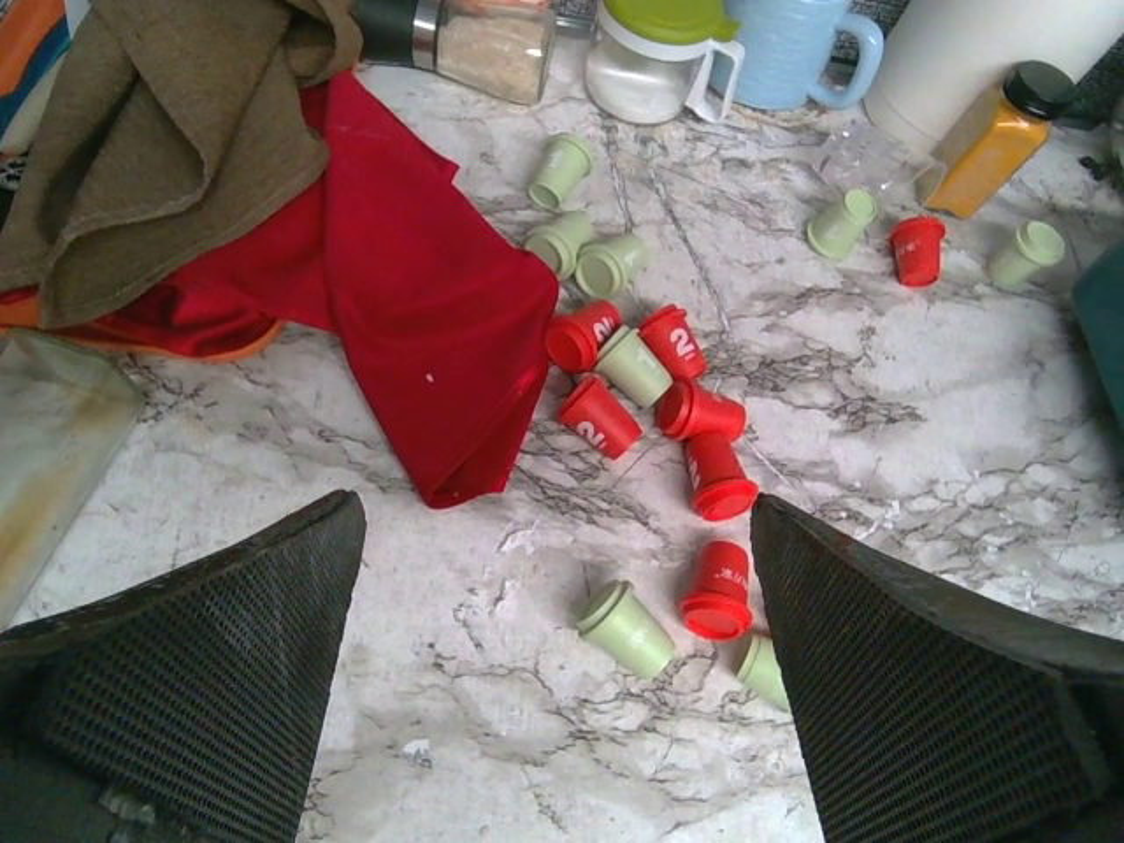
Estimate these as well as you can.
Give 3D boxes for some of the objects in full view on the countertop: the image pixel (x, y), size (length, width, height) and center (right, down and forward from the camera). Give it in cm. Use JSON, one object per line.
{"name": "red cup", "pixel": [598, 417], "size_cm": [4.1, 2.7, 3.3], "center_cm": [2.0, 0.3, 38.0]}
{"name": "red cup", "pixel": [687, 410], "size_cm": [4.9, 2.8, 3.2], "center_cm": [7.8, 0.1, 39.3]}
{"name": "red cup", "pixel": [575, 341], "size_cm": [4.5, 3.3, 3.2], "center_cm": [1.1, -5.0, 40.5]}
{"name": "red cloth", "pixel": [439, 322], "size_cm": [24.9, 16.8, 3.9], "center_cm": [-9.9, -8.4, 39.7]}
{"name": "red cup", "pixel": [668, 334], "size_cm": [4.2, 2.7, 3.3], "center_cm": [6.4, -4.0, 41.0]}

